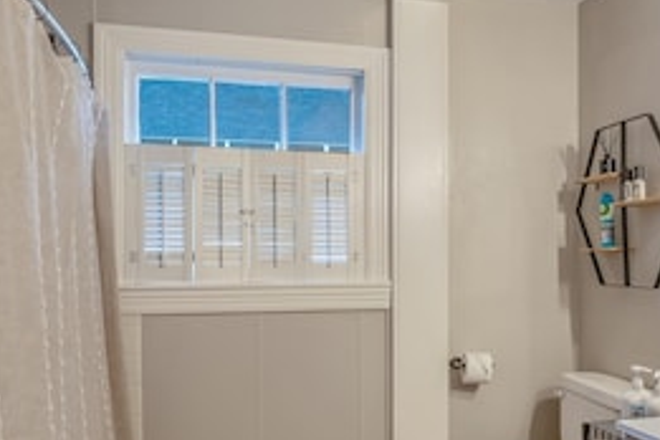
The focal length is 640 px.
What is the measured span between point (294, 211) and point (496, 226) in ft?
2.62

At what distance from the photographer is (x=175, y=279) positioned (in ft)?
7.65

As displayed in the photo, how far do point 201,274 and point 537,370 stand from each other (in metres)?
1.36

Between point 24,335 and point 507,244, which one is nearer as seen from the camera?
point 24,335

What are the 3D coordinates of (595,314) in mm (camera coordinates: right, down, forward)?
(1052, 379, 2409)

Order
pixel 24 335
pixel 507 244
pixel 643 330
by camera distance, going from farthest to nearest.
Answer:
pixel 507 244, pixel 643 330, pixel 24 335

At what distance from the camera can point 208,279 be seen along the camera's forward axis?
235 cm

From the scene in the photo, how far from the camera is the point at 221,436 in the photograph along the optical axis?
2.28 meters

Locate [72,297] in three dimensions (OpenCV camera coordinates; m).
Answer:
(-0.62, 0.20, 1.62)

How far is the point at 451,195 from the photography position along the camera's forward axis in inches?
98.2

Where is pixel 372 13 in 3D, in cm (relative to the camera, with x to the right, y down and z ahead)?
(18, -76, 251)

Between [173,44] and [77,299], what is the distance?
42.9 inches

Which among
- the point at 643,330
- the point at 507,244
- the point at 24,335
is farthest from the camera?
the point at 507,244

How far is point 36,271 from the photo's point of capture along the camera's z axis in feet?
4.32

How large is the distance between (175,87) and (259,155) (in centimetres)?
41

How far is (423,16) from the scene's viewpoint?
249 centimetres

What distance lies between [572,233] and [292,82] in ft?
4.15

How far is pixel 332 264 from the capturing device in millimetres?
2434

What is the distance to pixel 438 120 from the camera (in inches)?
96.9

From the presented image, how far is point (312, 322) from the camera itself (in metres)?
2.37

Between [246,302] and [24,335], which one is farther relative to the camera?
[246,302]

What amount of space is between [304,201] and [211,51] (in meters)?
0.62
